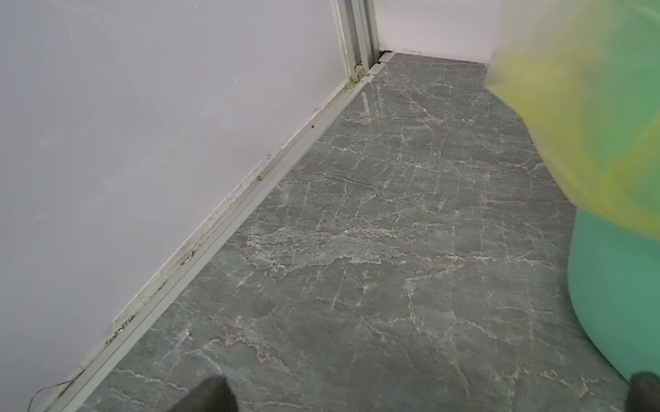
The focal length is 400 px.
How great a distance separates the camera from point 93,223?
0.998 feet

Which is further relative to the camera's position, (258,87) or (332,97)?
(332,97)

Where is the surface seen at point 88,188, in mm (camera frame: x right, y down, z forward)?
(-149, -12, 297)

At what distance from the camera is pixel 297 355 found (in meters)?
0.232

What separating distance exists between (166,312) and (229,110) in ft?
0.548

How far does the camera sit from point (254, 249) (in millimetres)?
293

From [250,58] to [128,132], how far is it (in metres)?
0.120

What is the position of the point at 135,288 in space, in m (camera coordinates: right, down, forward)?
(-0.135, 0.054, 0.335)

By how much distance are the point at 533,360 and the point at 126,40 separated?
311 mm

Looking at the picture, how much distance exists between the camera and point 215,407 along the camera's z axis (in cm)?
10.5

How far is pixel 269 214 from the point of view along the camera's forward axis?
12.34 inches

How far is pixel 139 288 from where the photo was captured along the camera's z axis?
33.8 cm

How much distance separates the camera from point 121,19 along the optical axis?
0.949 ft

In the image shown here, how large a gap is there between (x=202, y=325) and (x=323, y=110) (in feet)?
0.884

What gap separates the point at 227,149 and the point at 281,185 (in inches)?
2.82

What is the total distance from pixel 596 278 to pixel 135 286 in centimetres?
30.9

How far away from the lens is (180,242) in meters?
0.355

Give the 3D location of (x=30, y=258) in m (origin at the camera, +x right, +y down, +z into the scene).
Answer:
(-0.168, 0.027, 0.281)

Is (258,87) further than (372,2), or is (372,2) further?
(372,2)

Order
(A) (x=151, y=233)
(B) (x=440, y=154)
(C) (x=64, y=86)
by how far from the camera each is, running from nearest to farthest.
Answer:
1. (C) (x=64, y=86)
2. (B) (x=440, y=154)
3. (A) (x=151, y=233)

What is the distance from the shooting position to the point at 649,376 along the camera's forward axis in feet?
0.251

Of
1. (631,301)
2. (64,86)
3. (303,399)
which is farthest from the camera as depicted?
(64,86)

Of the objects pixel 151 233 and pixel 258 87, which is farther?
pixel 258 87
